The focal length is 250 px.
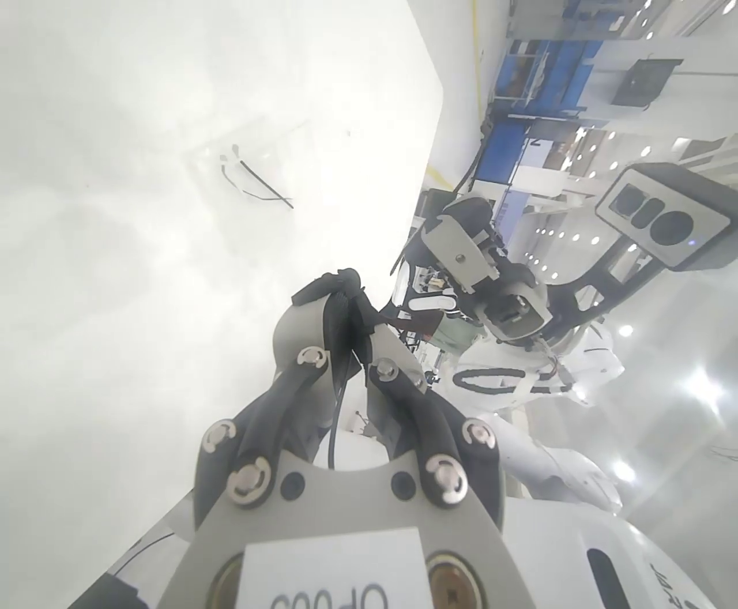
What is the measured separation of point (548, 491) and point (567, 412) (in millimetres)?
5604

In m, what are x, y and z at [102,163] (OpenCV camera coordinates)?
(-0.146, -0.081, 0.149)

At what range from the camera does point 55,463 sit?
0.178 meters

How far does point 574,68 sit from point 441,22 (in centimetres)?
348.8

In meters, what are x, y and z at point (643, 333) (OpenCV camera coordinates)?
(4.555, 0.488, 4.054)

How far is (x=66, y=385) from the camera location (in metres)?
0.168

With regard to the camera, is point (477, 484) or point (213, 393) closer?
point (477, 484)

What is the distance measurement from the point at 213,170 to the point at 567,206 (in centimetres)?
703.6

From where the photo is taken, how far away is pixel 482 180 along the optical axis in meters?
5.254

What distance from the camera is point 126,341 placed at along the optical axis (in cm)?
19.2

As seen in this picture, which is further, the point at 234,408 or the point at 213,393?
the point at 234,408

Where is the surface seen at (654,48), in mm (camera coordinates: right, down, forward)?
(4021, -3413, 3444)

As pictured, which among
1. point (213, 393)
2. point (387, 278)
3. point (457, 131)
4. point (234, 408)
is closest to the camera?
point (213, 393)

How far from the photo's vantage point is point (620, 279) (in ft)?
0.641

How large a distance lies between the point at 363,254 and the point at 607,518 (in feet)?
1.879

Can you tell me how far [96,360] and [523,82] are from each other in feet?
20.179

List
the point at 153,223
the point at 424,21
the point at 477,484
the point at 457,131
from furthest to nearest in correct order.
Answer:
the point at 457,131 → the point at 424,21 → the point at 153,223 → the point at 477,484

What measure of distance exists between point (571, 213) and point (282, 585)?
715.9 cm

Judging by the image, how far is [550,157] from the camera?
4.888 m

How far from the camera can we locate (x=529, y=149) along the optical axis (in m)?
4.861

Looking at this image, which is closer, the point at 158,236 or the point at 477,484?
the point at 477,484

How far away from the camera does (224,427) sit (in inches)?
2.94

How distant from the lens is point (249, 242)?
0.859ft
